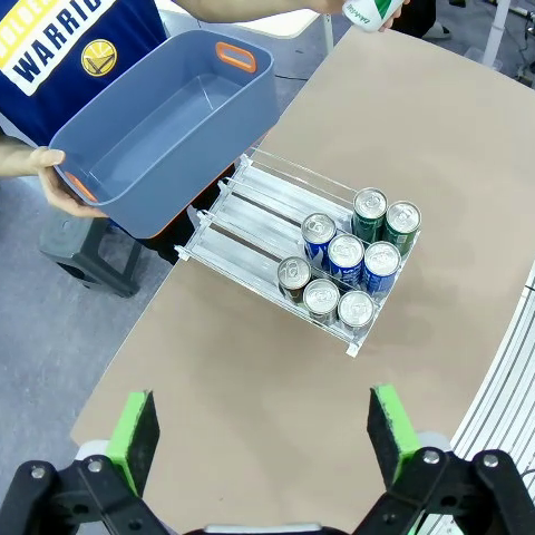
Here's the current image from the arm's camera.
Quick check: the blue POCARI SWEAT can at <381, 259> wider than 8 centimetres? No
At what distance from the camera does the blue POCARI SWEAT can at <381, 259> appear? ~54.6 centimetres
